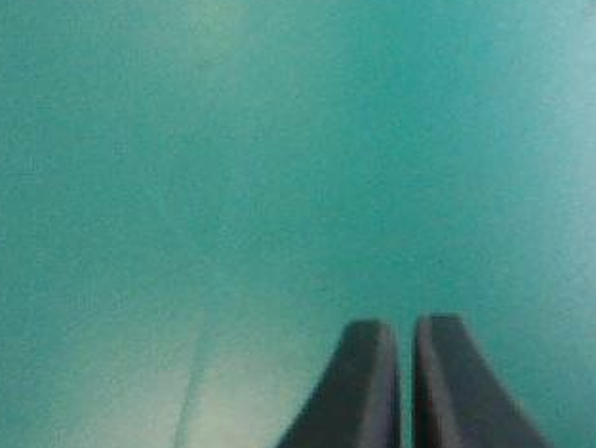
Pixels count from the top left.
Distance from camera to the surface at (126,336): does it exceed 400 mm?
No
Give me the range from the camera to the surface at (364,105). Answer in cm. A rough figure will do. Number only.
32
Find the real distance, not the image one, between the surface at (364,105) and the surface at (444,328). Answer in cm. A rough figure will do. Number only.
21
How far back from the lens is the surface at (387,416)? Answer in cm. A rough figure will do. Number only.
10
